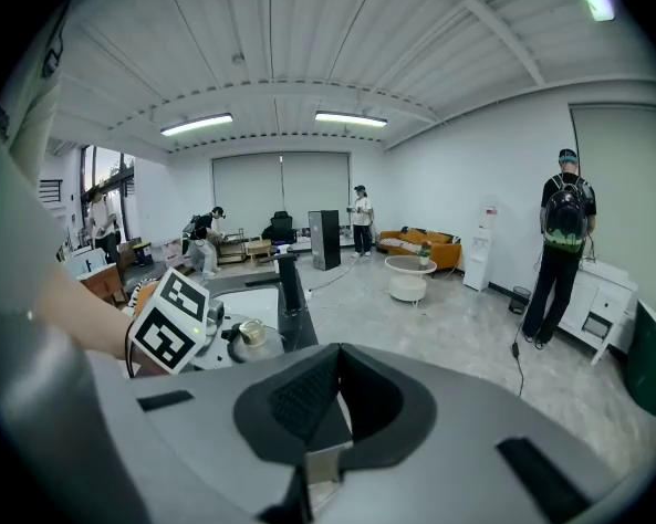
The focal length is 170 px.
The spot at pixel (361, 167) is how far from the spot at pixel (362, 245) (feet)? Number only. 7.3
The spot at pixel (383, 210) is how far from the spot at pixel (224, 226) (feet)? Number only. 14.5
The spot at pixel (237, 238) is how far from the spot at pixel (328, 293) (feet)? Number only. 10.4
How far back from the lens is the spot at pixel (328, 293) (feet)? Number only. 7.5
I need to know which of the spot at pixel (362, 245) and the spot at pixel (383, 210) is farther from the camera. spot at pixel (383, 210)
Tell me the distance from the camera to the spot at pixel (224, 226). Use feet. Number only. 13.4
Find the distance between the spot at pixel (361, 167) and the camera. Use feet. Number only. 13.6
